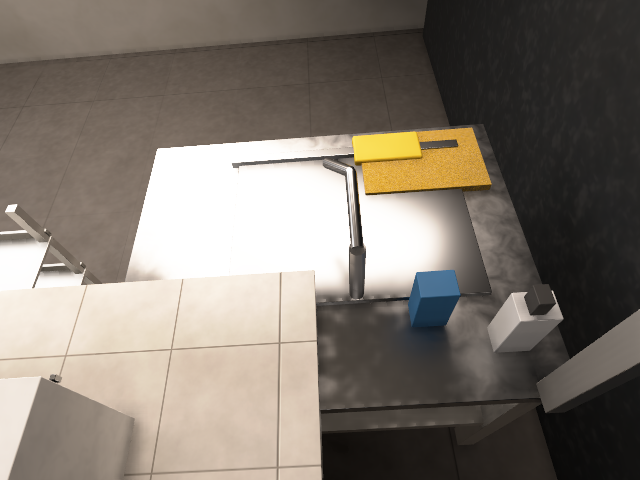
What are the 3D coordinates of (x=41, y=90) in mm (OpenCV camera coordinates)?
(-2009, -1078, 3026)

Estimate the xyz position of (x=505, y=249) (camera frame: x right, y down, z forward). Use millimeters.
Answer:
(474, 24, 1073)

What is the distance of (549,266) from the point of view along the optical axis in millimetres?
1471

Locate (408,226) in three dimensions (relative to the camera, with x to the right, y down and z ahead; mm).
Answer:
(235, -36, 1113)

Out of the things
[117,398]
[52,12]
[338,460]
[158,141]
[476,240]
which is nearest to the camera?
[117,398]

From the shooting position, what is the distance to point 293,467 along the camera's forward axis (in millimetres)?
816

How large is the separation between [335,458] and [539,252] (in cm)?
108.7

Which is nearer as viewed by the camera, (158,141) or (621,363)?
(621,363)

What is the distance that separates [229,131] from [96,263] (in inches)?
43.62

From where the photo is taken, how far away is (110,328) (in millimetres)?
1003

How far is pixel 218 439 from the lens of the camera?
85.2cm

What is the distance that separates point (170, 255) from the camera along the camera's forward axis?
1.131 metres

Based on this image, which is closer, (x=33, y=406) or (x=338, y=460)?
(x=33, y=406)

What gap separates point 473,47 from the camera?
6.765 feet

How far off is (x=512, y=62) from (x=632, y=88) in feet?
2.343

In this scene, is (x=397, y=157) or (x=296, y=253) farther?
(x=397, y=157)

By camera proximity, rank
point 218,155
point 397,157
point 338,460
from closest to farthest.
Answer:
point 397,157, point 218,155, point 338,460

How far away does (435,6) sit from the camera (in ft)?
8.804

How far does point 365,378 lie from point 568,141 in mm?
985

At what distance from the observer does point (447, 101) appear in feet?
8.406

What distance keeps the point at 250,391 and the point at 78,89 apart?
9.778 ft

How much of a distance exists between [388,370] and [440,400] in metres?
0.122

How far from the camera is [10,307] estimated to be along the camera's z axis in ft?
3.454
